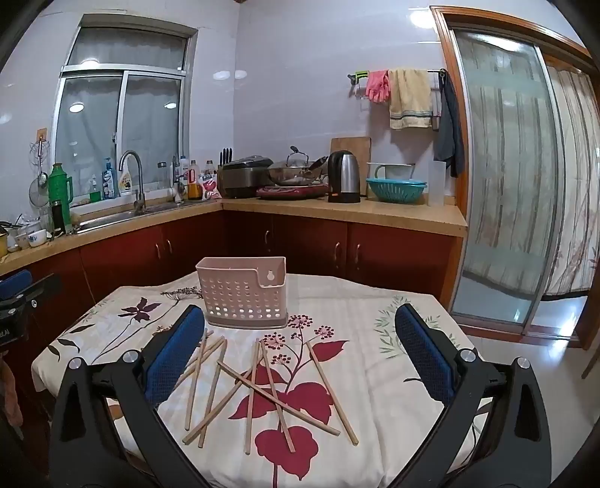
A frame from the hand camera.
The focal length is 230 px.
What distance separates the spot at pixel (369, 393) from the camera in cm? 29.8 cm
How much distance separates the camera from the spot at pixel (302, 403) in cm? 28.9 cm
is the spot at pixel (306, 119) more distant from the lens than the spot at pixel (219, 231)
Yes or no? Yes
